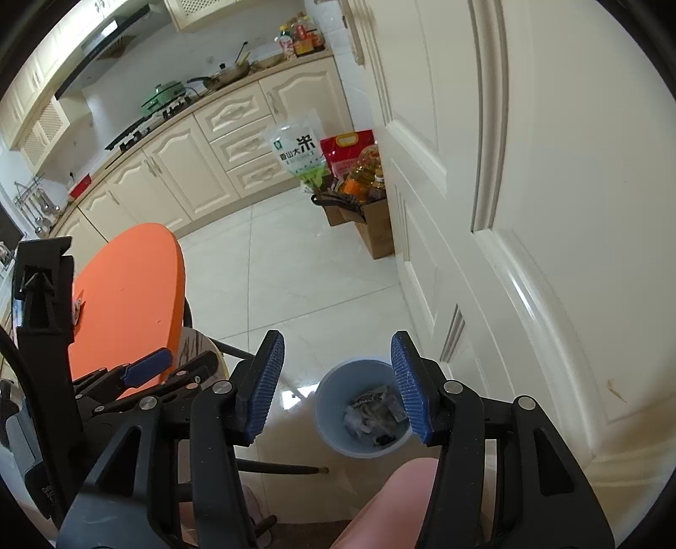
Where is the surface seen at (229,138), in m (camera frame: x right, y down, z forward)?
(-0.631, -0.834, 1.326)

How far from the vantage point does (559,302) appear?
138 millimetres

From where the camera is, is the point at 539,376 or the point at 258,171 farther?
the point at 258,171

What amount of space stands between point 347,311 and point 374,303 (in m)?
0.116

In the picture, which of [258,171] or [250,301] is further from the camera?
[258,171]

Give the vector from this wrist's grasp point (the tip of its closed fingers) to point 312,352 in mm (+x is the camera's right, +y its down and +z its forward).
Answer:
(-84, 259, 863)

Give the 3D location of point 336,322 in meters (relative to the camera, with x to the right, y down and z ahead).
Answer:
(0.008, 0.182, 1.047)

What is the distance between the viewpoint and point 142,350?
214mm

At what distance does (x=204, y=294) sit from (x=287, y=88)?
4.120 feet

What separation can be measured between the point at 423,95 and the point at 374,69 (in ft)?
0.617

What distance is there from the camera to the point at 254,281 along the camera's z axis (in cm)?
129.5

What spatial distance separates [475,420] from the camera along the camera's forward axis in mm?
57

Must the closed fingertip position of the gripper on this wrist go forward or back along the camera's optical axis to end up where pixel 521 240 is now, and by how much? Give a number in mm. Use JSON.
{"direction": "forward", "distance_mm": 44}

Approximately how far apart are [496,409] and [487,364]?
0.858 ft

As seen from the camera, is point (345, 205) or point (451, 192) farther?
point (345, 205)

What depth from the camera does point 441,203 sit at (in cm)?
31.4

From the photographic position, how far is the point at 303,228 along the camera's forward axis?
1433 mm

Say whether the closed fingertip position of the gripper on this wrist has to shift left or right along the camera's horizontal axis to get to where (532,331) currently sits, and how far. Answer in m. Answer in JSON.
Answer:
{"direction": "right", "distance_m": 0.155}

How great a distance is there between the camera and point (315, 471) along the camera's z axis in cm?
64.1

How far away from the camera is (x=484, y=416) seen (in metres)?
0.063

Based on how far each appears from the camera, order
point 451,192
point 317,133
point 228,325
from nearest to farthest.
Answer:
point 451,192 < point 228,325 < point 317,133

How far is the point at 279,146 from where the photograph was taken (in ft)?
4.451

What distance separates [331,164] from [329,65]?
62.7cm

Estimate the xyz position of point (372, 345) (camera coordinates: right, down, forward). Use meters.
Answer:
(0.143, 0.257, 0.946)

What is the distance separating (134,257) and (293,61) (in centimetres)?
134.3

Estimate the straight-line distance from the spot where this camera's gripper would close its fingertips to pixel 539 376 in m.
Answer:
0.168

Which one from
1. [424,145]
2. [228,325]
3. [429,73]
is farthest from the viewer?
[228,325]
